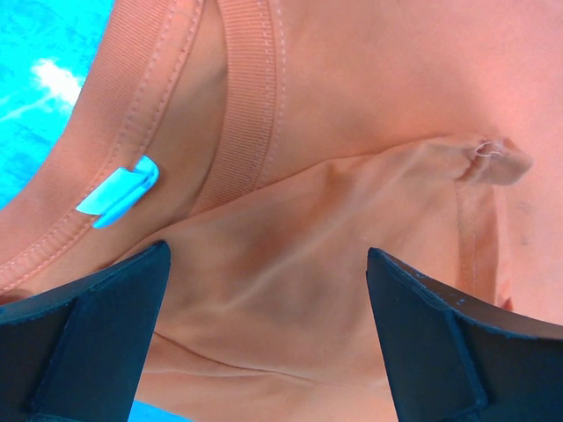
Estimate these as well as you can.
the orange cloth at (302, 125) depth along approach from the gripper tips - 4 centimetres.
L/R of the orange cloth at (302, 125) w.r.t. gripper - Right.
